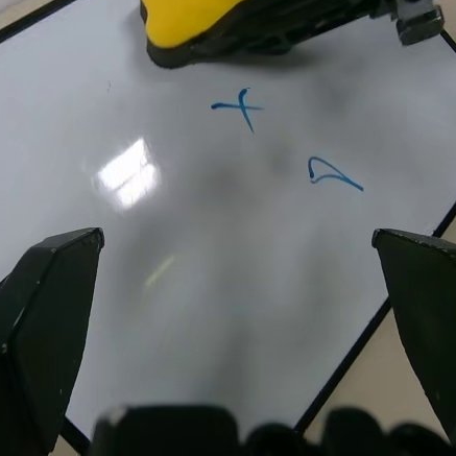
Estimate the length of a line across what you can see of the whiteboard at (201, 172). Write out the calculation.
Real size: about 18.5 cm
Edges: (49, 15), (359, 334)
Size in pixels = sqrt((359 - 49)^2 + (334 - 15)^2) = 445 px
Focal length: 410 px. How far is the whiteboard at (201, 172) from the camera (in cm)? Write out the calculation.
Distance from the camera = focal length * real size / size in pixels = 410 * 18.5 / 445 = 17.0 cm
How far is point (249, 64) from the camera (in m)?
0.19
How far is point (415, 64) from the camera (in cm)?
22.2
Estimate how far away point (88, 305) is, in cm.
9.4
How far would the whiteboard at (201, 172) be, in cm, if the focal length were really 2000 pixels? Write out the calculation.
Distance from the camera = focal length * real size / size in pixels = 2000 * 18.5 / 445 = 83.1 cm
